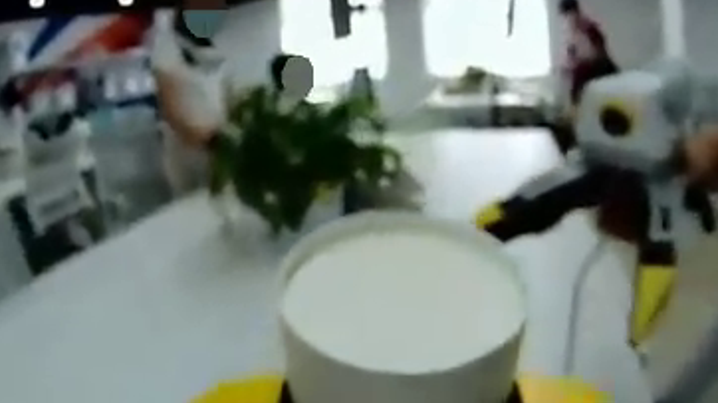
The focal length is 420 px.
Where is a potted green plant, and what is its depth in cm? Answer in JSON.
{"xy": [286, 155], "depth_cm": 73.7}
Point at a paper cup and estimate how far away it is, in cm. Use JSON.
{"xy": [399, 338], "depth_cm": 7.8}
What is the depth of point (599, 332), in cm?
49.7
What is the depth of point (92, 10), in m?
3.993
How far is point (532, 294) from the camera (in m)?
0.612
